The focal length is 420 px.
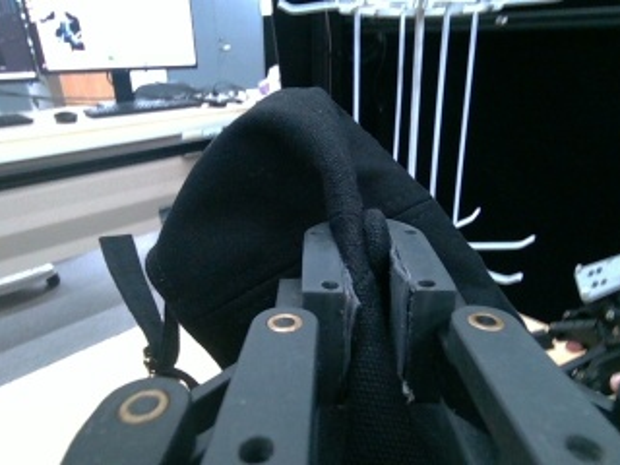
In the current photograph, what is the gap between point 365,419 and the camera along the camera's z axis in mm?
84

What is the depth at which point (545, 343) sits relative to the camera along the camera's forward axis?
44.1 centimetres

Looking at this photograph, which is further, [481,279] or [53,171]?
[53,171]

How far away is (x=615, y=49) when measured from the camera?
0.98 m

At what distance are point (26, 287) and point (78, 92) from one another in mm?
811

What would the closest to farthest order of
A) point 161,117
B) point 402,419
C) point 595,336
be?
point 402,419 < point 595,336 < point 161,117

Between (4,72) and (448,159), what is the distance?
1.51 m

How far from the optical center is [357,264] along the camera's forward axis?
98mm

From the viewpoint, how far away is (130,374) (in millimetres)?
512

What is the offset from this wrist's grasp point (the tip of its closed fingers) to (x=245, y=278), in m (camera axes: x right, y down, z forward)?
(-0.035, 0.010, 0.041)

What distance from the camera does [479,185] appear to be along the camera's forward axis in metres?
1.31

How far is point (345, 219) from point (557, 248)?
1.30 meters

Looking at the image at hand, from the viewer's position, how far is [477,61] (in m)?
1.20

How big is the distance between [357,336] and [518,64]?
4.192 ft

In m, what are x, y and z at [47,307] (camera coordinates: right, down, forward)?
(-0.985, 0.280, 1.573)

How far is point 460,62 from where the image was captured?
1.22m

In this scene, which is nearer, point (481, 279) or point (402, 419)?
point (402, 419)

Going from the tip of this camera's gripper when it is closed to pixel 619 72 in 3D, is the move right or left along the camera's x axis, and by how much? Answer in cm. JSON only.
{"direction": "right", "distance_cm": 72.9}

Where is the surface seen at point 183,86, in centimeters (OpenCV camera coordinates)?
(-62.2, -71.9, 205.8)

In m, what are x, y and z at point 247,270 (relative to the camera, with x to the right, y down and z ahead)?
(-0.023, 0.014, 0.153)

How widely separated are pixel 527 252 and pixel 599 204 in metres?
0.24

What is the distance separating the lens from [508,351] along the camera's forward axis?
0.06 metres

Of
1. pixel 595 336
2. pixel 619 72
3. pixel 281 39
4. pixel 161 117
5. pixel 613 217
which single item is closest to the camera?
pixel 595 336

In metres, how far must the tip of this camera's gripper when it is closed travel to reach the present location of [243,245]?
0.05

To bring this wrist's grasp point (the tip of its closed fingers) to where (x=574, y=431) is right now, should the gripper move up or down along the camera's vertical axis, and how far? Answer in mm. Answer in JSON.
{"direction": "down", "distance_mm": 17}

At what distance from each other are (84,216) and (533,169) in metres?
1.40
